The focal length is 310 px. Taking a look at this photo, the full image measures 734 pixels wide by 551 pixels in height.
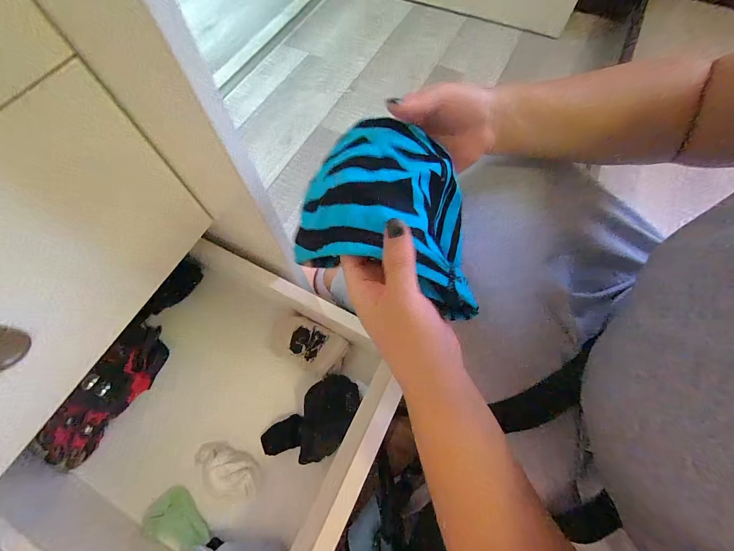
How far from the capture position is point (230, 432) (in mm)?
461

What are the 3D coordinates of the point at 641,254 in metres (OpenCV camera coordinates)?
(0.288, -0.022, 0.326)

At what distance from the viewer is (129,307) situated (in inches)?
13.65

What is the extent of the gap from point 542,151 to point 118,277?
456 mm

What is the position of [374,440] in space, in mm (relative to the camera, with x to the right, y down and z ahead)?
(7, 166, 310)

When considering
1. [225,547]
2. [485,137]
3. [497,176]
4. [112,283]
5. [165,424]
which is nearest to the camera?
[485,137]

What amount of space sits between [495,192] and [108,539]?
1.977ft

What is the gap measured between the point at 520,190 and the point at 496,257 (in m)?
0.071

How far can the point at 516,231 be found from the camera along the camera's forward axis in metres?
0.310

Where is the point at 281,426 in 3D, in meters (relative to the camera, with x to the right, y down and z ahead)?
(-0.123, 0.219, 0.448)

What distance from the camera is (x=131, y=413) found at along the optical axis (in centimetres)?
47.7

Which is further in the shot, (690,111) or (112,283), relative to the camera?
(112,283)

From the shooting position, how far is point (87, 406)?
16.28 inches

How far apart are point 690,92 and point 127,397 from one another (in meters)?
0.727

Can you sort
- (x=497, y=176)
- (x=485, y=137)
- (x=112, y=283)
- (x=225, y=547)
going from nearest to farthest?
1. (x=485, y=137)
2. (x=497, y=176)
3. (x=112, y=283)
4. (x=225, y=547)

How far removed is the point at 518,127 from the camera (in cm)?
26.9

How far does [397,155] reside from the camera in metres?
0.230

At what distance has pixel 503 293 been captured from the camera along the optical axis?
0.308 meters

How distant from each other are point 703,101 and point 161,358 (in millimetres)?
714

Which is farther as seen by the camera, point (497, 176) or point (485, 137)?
point (497, 176)

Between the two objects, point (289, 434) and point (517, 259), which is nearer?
point (517, 259)

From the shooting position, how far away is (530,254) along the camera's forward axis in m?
0.312

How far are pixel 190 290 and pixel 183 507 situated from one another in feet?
1.033
